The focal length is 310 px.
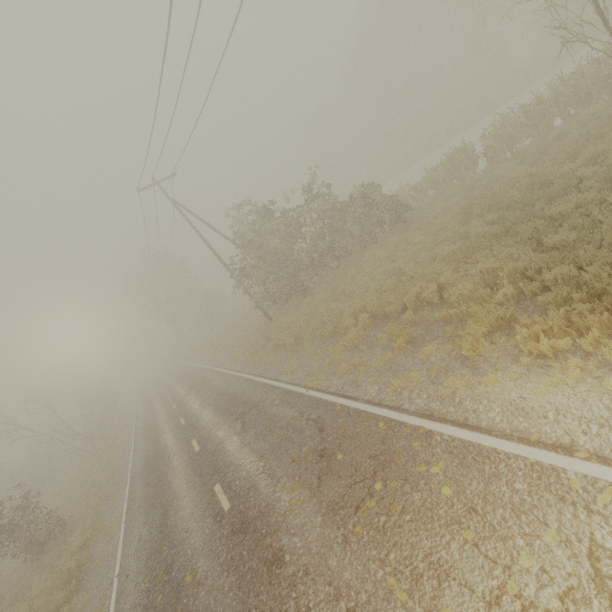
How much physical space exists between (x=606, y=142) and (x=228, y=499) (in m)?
14.5

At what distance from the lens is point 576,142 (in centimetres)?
976

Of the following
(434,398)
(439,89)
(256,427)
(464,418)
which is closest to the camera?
(464,418)

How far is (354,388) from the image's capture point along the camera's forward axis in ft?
27.2

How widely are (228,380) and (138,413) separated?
800 inches

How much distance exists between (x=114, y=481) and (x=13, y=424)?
11385 mm

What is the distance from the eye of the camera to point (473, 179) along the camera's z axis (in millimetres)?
15164

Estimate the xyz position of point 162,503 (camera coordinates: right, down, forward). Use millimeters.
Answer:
(-4931, 6766, 10484)

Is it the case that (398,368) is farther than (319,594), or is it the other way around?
(398,368)

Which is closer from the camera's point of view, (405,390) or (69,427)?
(405,390)

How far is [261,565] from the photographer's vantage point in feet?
18.0

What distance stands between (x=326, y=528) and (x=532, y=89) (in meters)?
33.5

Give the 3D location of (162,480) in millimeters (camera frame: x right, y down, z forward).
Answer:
(-5703, 6915, 12125)

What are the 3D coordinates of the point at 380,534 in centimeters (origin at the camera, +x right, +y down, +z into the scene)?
(109, 334, 448)

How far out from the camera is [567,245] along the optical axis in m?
6.67

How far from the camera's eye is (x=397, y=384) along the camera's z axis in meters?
7.11

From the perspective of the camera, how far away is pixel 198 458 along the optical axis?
11.2 meters

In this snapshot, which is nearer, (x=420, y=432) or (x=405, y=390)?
(x=420, y=432)

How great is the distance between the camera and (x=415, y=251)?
12008 millimetres

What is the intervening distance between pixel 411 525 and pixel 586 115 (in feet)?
46.1

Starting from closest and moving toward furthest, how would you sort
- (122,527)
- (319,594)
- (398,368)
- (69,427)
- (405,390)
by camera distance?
(319,594) → (405,390) → (398,368) → (122,527) → (69,427)
